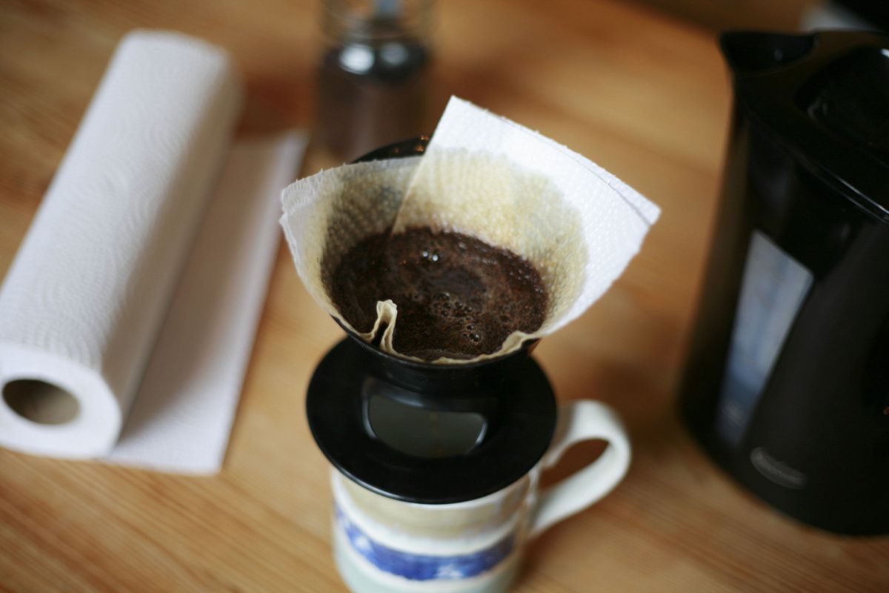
### Give me the depth of the wet coffee grounds. In centimetres, please. Just the number.
57.1

### whether the black plastic coffee dripper is farther from the viewer than the white paper towel sheet at pixel 213,316
No

### how far is it the paper towel coffee filter at pixel 481,207 to the spot at pixel 106,494
In centimetres, please. Just the number.
25.4

### How far is the spot at pixel 175,119 from where the picture was taken, in centimetres? Just the number.
78.3

### How far is the wet coffee grounds at pixel 440,292 to the black plastic coffee dripper at pixel 428,415, in centimetres? Just the number.
5.4

### For the paper towel coffee filter at pixel 481,207 and the spot at pixel 362,20, whose distance to the camera is larger?
spot at pixel 362,20

### camera to the spot at pixel 470,42 longer than camera to the spot at pixel 106,494?
Yes

### If you stretched a string from the spot at pixel 470,42 straight to the white paper towel sheet at pixel 213,316, how long would it be, in centimetres? Just the number.
31.9

